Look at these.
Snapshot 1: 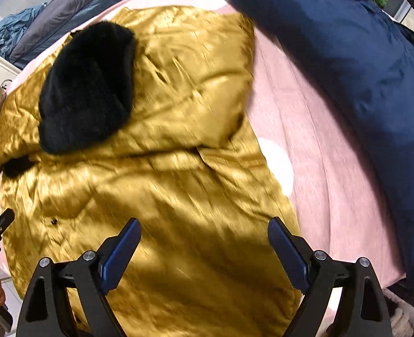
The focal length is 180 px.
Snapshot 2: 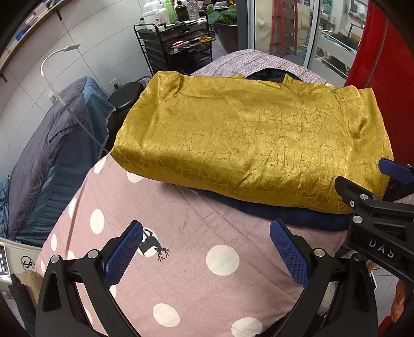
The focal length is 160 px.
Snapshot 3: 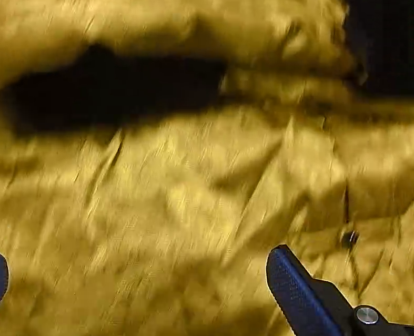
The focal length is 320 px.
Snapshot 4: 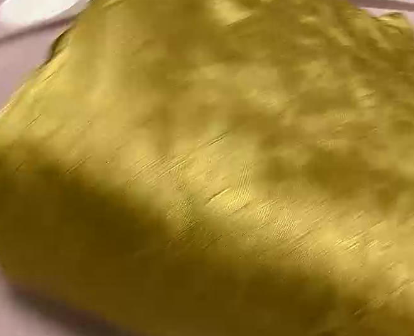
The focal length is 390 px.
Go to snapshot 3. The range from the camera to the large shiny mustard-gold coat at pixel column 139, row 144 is seventeen centimetres.
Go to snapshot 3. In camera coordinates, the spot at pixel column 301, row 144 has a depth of nineteen centimetres.
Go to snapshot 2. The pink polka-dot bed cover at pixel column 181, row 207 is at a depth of thirty-seven centimetres.
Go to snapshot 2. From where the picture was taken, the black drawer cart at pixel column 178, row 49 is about seventy-one centimetres away.
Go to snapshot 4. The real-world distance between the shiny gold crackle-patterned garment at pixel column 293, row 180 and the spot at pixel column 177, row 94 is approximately five centimetres.
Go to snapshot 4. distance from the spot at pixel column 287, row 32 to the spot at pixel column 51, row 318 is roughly eighteen centimetres
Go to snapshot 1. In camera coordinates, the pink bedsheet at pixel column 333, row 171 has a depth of fourteen centimetres.
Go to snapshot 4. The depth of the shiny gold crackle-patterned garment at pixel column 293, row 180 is twelve centimetres.
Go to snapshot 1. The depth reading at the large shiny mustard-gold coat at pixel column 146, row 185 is fifteen centimetres.
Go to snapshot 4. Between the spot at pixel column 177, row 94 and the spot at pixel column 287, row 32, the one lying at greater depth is the spot at pixel column 287, row 32.
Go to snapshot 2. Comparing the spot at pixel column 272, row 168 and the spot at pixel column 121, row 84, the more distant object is the spot at pixel column 121, row 84.
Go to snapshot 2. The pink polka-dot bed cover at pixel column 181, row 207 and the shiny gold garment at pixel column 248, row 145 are twenty-three centimetres apart.
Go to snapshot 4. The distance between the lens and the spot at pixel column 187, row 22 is seventeen centimetres.
